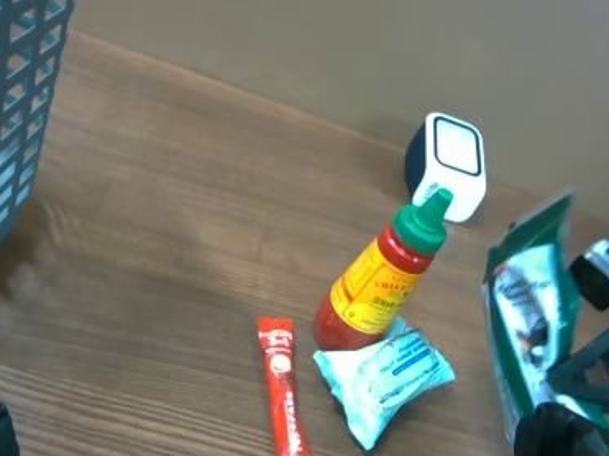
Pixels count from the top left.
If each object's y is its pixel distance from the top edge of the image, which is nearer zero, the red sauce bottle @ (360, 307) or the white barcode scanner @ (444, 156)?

the white barcode scanner

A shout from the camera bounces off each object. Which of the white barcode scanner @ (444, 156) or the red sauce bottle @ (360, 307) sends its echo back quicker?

the red sauce bottle

